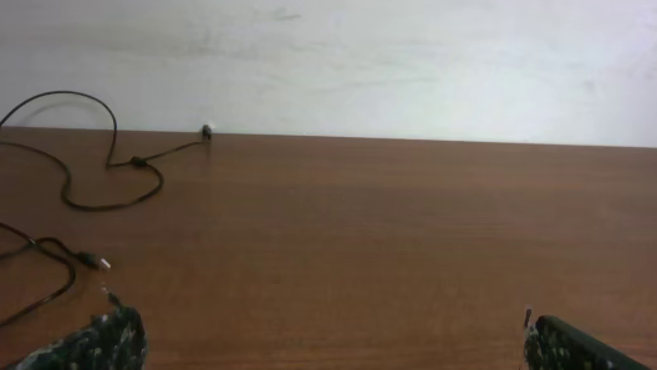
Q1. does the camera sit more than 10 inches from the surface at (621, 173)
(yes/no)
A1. Yes.

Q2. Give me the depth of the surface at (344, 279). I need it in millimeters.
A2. 353 millimeters or so.

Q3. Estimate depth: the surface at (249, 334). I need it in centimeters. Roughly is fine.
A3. It's roughly 30 centimeters from the lens.

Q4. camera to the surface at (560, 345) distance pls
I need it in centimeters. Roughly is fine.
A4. That's 8 centimeters.

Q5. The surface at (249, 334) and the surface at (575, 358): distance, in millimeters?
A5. Roughly 259 millimeters.

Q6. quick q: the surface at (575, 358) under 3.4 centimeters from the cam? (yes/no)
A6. No.

